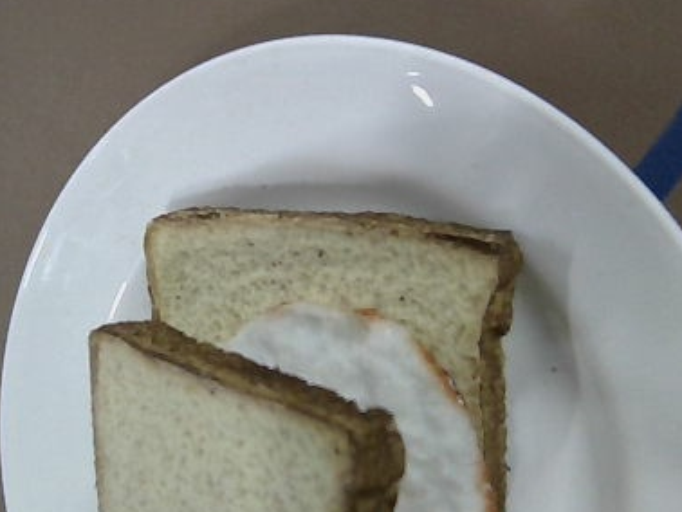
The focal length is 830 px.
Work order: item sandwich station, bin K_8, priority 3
Find the depth of point (562, 226). [meters] Digits only.
=> 0.182
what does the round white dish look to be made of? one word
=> Ceramic
Would you say the plate at (580, 229) is behind point (172, 154), depth-wise, from the camera's view? Return a boolean.
=> False
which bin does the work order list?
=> Bin K_8
How far is point (372, 329) from where the picture was taken? [meters] Digits only.
=> 0.184
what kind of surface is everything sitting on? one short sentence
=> It's on a plain brownish surface.
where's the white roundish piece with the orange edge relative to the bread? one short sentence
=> It lies on top of one bread slice and is partly covered by another.
Estimate, in the real 3D scene, the distance from point (258, 249) to the plate at (580, 229). [meters] Digits only.
=> 0.072
